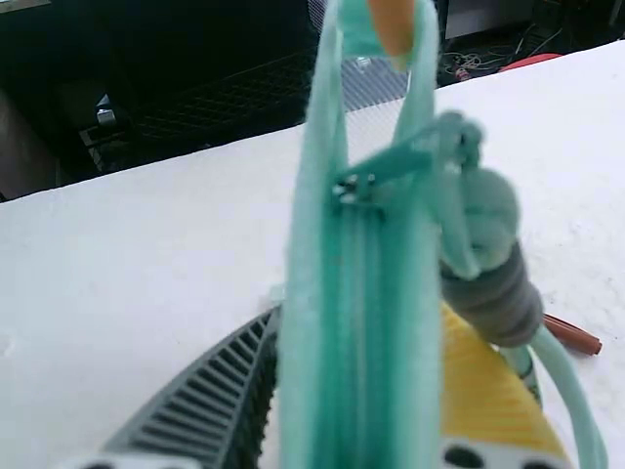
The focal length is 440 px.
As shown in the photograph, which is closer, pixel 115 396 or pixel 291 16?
pixel 115 396

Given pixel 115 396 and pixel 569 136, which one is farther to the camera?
pixel 569 136

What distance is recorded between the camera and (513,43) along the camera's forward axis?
204.5 centimetres

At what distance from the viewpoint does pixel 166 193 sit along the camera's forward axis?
42.3 centimetres

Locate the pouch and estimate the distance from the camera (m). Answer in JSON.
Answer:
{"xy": [361, 323], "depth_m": 0.081}

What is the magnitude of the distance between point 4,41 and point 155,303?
1.207 meters

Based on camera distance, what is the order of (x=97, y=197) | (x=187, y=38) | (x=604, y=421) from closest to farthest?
1. (x=604, y=421)
2. (x=97, y=197)
3. (x=187, y=38)

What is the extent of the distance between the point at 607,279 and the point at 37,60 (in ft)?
4.581

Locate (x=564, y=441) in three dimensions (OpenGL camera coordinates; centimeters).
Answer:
(13.0, -10.6, -22.8)

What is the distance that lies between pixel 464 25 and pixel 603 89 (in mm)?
1758

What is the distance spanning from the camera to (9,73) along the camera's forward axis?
3.891 feet

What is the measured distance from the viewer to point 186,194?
16.49 inches

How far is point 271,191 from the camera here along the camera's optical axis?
1.352 ft

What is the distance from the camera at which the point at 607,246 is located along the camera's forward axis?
1.069ft

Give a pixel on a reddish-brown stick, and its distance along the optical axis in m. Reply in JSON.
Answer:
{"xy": [571, 337], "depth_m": 0.263}

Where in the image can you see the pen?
[390, 20]

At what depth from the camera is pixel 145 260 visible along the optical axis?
1.177ft

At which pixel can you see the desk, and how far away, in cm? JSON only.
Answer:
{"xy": [147, 265], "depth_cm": 35.4}

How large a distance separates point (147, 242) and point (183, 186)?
7.9 cm

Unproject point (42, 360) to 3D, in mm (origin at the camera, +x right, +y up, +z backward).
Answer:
(-181, -83, -295)

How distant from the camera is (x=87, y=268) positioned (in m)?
0.357
